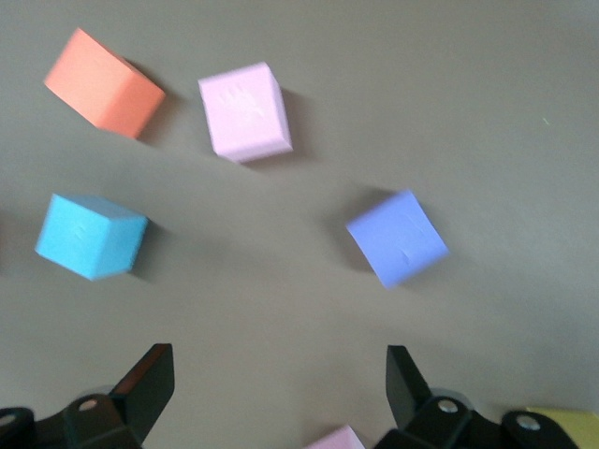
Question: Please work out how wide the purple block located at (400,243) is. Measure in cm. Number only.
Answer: 6

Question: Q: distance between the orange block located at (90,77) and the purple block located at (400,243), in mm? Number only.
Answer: 304

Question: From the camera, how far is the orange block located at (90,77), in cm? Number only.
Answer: 32

